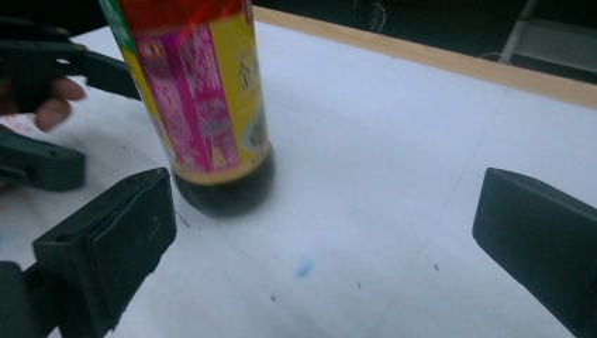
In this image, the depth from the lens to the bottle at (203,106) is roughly 13.9 cm.
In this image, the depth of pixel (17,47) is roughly 17.4 cm.
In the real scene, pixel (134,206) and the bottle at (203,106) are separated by 8.2 cm, point to point.
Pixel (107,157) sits 24.3 cm from the camera.
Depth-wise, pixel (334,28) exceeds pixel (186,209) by 25.9 cm.
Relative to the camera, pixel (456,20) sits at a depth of 145.5 cm.
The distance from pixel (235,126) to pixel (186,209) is 8.1 cm.
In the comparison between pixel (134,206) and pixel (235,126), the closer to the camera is pixel (134,206).
